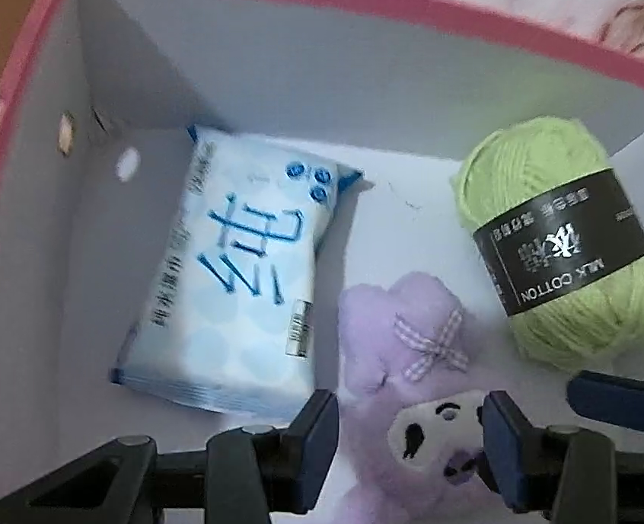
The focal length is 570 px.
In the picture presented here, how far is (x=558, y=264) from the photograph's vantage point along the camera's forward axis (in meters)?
0.221

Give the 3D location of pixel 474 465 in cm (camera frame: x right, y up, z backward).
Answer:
(5.8, -8.0, -20.8)

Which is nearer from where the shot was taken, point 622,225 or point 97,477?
point 97,477

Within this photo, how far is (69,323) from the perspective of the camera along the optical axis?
224 millimetres

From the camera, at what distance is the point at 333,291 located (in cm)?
25.7

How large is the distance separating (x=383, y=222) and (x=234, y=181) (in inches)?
3.12

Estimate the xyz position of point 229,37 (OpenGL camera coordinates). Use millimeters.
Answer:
(-38, 86, -208)

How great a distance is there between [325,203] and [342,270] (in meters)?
0.038

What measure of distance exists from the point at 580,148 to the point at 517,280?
6.6 cm

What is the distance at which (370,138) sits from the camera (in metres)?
0.280

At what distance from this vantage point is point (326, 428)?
0.132 meters

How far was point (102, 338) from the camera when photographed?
8.88 inches

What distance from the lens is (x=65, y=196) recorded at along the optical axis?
0.220m

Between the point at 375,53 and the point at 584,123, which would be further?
the point at 584,123

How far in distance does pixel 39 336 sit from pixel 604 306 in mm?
224

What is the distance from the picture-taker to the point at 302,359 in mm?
217

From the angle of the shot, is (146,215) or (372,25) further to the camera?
(146,215)

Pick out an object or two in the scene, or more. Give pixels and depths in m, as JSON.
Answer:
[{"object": "purple plush", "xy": [407, 365], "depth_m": 0.221}, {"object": "pink box", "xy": [400, 0], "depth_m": 0.191}]
